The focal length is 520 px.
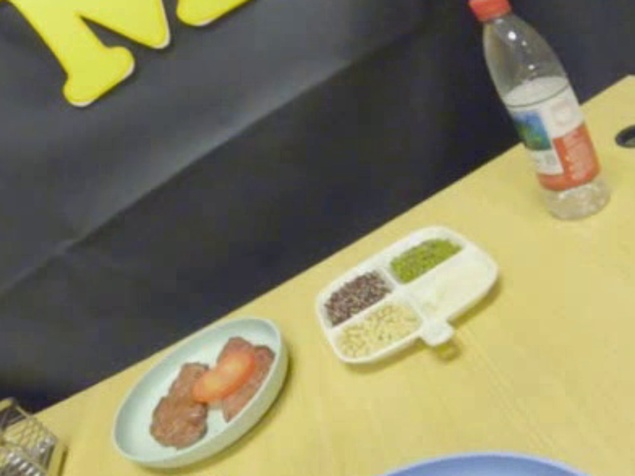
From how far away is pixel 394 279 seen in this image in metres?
0.52

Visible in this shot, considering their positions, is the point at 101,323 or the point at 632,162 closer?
the point at 632,162

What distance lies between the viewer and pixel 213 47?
685 mm

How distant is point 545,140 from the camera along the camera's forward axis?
41.2 centimetres

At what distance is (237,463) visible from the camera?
1.249ft

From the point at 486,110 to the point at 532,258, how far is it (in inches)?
16.61

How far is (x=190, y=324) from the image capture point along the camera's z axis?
779mm

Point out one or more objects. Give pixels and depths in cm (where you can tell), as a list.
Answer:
- pale green plate (156, 433): 45.3 cm
- water bottle (543, 109)
- small glass jar (15, 452)
- wooden table (624, 318): 32.4 cm

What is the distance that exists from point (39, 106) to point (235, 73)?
29.2cm

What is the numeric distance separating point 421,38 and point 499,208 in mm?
346

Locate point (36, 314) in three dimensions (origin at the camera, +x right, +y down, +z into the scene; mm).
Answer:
(-433, 136, 720)

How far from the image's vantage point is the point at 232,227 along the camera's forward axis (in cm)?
75.3

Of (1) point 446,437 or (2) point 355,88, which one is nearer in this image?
(1) point 446,437

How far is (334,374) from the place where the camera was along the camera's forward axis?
43.9 centimetres

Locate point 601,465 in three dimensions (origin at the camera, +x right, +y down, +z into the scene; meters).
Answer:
(0.167, 0.138, 0.230)

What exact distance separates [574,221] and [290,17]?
497 millimetres

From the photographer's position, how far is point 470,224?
56.9 centimetres

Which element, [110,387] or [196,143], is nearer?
[110,387]
